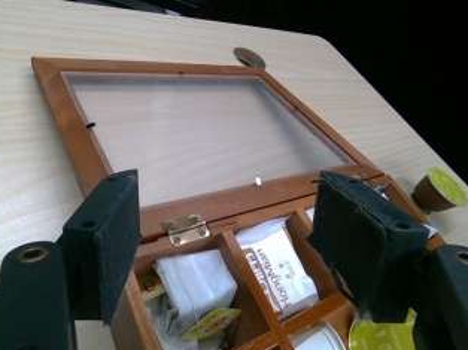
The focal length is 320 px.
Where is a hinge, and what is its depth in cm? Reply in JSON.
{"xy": [187, 228], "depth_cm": 17.9}
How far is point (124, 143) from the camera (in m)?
0.264
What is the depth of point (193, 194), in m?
0.259
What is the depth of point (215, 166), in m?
0.289
